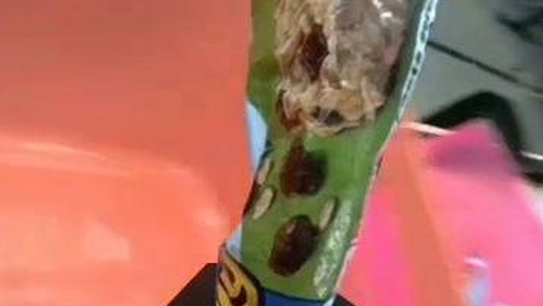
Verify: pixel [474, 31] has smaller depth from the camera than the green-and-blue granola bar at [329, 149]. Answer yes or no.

No

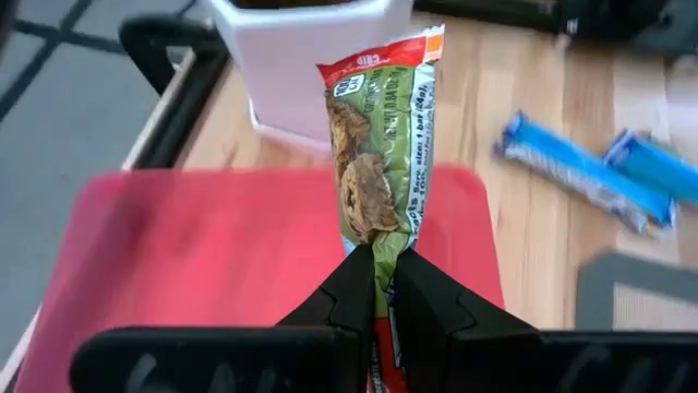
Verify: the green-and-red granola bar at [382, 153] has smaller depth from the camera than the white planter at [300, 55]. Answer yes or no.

Yes

